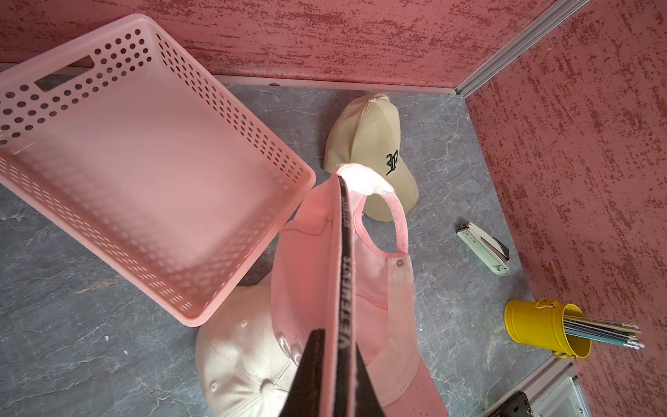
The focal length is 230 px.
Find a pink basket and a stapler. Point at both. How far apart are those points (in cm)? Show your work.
Pink basket: pixel (231, 109), depth ≈ 37.4 cm
Stapler: pixel (483, 248), depth ≈ 56.6 cm
Difference across the image ≈ 57.9 cm
Depth difference = 56.6 − 37.4 = 19.2 cm
Distance = √(difference across the image² + depth difference²) = √(57.9² + 19.2²) = 61.0 cm
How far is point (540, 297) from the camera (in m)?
0.637
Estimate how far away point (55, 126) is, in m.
0.324
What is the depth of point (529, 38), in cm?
57.7
